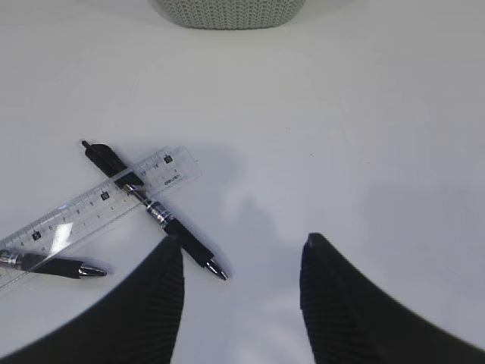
1. sideways offset the pen near (20, 261) vs gripper
Left 141 millimeters
2. the depth at the pen near (20, 261)?
243 millimeters
3. up or down, gripper frame, gripper line to the pen near (20, 261), how far
Down 82 millimeters
4. Could you tell me how far to the left or right the ruler is from the fingers?
Left 104 millimeters
5. The ruler: how far in front of the fingers, along the direction the hand points?
121 millimeters
